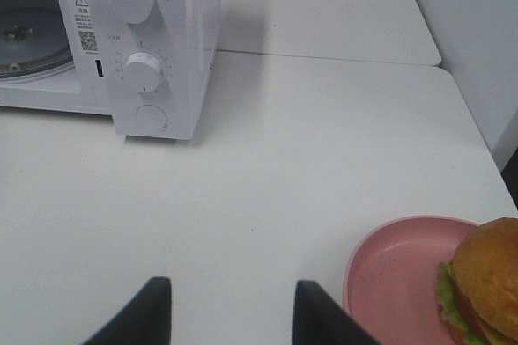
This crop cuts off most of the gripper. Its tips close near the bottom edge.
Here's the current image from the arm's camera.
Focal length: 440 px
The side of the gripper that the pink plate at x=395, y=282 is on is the right.
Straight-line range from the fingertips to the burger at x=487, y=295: 25 cm.
